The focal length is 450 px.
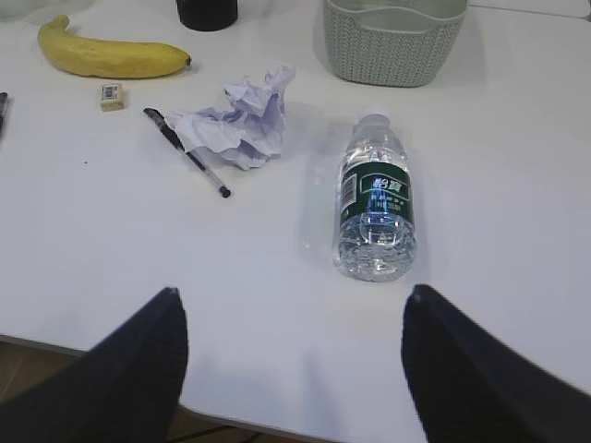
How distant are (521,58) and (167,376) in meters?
0.60

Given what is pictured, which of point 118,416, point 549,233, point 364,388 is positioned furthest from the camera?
point 549,233

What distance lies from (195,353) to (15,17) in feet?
1.80

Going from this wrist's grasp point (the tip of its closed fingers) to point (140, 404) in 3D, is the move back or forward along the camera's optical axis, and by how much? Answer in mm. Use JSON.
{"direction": "back", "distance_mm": 34}

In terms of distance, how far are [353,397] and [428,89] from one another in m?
0.36

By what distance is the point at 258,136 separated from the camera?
0.42m

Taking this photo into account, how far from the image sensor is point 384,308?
0.36 meters

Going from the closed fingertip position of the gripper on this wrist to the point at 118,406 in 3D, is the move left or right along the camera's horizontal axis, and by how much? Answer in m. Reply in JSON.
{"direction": "left", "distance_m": 0.029}

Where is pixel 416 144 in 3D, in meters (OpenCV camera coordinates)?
(0.124, -0.062, 0.474)

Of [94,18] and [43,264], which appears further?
[94,18]

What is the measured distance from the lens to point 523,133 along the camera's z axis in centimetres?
48.6

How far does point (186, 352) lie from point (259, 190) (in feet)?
1.05

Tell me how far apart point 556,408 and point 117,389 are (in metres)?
0.07

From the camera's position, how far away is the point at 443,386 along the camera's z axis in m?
0.09

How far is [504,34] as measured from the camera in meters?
0.61

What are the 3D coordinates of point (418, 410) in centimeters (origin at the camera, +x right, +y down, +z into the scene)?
(2.9, 4.9, 10.9)

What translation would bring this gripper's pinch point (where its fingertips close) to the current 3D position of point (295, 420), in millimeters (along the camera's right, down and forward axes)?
(0, 120, 185)

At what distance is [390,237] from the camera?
0.33 meters

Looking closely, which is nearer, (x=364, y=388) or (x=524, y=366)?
(x=524, y=366)

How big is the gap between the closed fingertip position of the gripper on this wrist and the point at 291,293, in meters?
0.25

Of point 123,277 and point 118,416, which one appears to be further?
point 123,277

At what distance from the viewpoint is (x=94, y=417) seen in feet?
0.22

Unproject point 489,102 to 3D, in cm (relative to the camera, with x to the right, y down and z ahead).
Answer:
(21.8, -11.4, 51.8)

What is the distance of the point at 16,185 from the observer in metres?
0.43

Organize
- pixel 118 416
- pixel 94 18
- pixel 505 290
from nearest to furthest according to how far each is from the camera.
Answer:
pixel 118 416
pixel 505 290
pixel 94 18

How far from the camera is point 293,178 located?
1.444ft

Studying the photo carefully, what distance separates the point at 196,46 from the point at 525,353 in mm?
491
